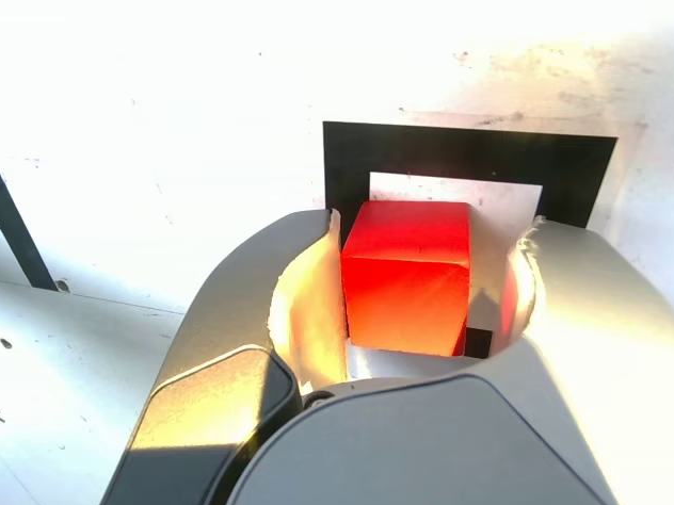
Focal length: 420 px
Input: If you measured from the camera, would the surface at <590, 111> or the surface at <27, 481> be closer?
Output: The surface at <590, 111>
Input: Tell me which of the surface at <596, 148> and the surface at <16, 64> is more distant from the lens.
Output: The surface at <16, 64>
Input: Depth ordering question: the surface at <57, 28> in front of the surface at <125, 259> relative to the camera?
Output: Yes
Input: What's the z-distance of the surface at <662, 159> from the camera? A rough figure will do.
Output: About 13 centimeters
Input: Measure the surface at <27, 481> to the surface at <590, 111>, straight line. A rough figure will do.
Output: About 60 centimeters
